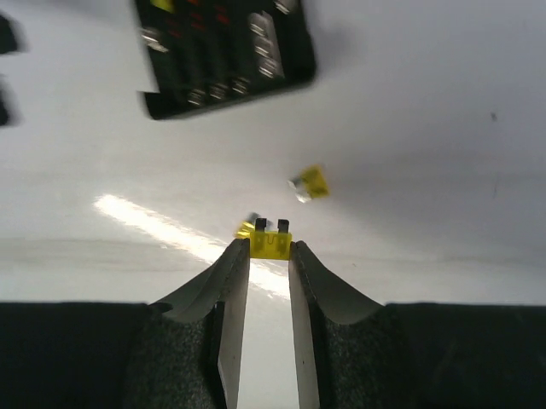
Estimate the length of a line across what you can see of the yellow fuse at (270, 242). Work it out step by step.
Actual size ≈ 1.2 cm
Edges: (269, 258), (271, 232)
Apparent size = √((271 - 269)² + (258 - 232)²) = 26 px
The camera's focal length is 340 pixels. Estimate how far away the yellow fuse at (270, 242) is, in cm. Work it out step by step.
Depth = focal length · actual size / apparent size = 340 · 1.2 / 26 = 15.7 cm
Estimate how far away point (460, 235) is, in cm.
19.7
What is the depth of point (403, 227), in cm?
20.0
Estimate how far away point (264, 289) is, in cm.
21.8
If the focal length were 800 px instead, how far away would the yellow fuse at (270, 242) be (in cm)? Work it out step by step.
Depth = focal length · actual size / apparent size = 800 · 1.2 / 26 = 36.9 cm
